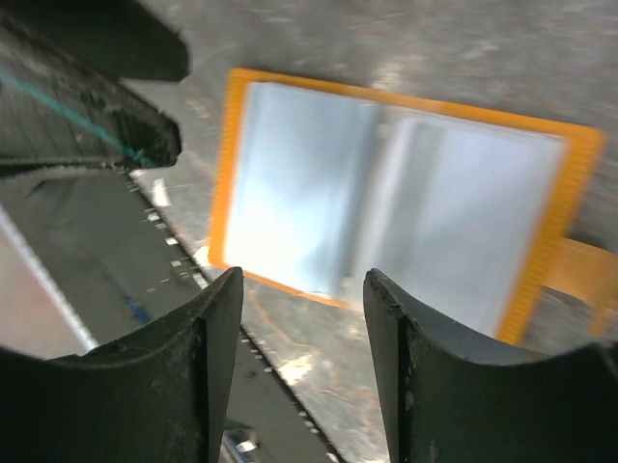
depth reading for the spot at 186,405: 8.2 centimetres
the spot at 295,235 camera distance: 18.6 centimetres
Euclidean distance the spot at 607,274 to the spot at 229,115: 18.1 centimetres
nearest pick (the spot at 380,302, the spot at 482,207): the spot at 380,302
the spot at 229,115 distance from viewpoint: 19.5 centimetres
